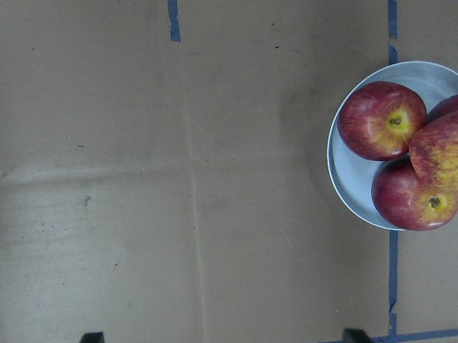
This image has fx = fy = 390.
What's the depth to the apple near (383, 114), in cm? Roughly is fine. 36
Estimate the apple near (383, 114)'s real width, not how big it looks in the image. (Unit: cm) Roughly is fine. 7
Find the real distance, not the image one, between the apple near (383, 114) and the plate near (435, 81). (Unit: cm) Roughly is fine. 12
